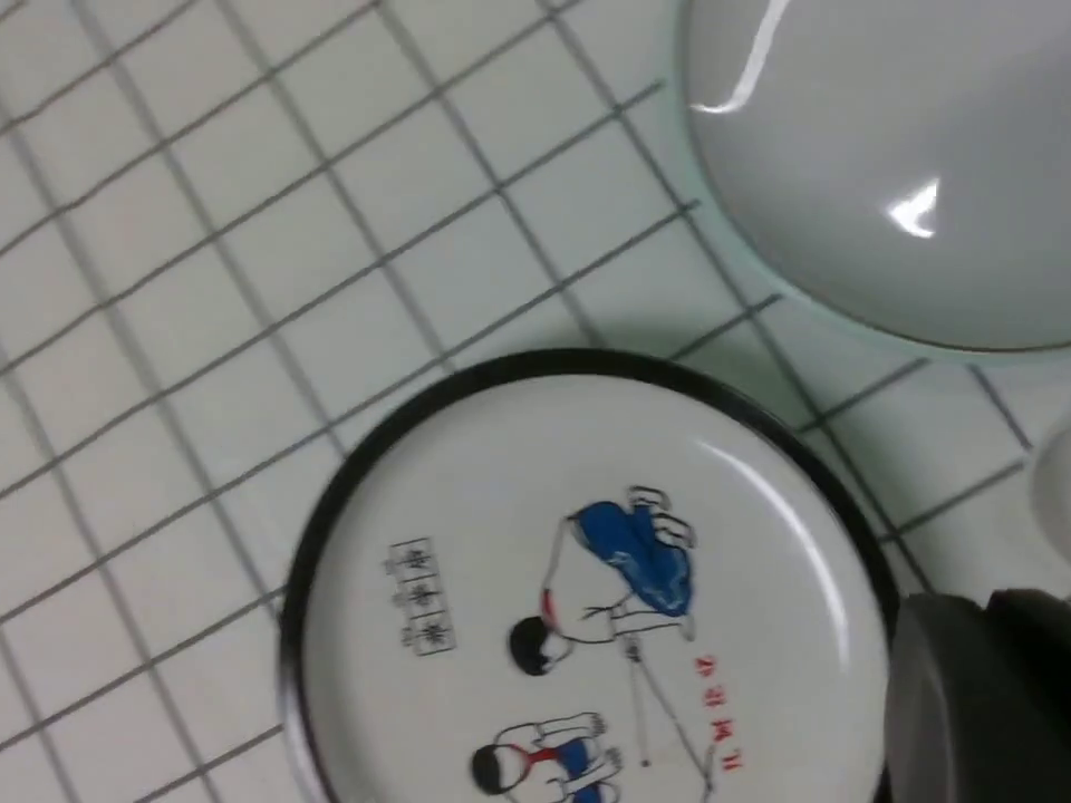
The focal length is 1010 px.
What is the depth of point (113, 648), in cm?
34.5
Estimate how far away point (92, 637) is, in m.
0.346
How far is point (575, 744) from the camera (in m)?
0.311
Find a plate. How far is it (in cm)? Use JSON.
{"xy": [591, 592], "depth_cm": 31.4}
